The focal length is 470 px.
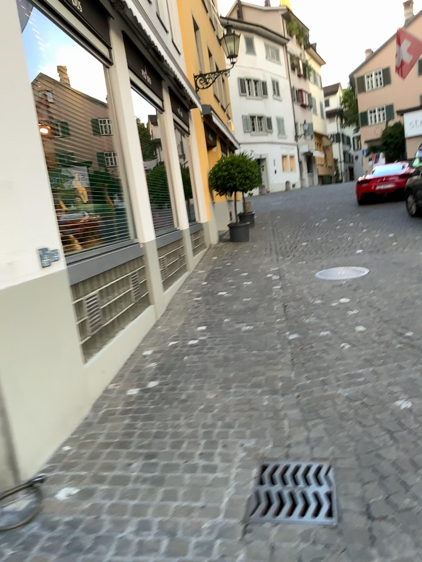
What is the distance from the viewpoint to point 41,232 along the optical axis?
2930 mm

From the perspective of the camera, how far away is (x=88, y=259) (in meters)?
3.76

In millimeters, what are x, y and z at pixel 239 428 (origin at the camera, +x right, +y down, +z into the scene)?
(180, 932, 2836)

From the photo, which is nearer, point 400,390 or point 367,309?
point 400,390

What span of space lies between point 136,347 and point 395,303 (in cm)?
269

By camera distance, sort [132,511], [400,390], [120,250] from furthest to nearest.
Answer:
[120,250]
[400,390]
[132,511]

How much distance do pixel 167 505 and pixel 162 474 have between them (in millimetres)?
253

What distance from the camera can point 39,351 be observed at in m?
2.70

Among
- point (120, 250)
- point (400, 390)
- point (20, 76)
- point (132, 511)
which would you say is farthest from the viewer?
point (120, 250)

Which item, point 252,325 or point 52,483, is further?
point 252,325

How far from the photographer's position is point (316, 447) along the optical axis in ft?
8.33

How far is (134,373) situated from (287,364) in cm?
127

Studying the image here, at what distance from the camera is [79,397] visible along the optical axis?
3.16 m

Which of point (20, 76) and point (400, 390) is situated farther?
point (400, 390)

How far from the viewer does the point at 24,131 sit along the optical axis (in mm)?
2754

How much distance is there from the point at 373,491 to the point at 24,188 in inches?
96.3

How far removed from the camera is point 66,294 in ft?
10.2

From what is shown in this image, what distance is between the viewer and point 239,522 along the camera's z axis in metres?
2.02

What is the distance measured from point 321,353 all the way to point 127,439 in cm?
180

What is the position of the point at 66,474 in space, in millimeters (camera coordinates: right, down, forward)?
(-760, 1053, 2463)

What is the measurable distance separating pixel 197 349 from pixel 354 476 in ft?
7.31

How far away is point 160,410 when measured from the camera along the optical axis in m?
3.15

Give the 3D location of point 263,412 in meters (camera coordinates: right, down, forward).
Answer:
(0.35, 0.89, 3.01)
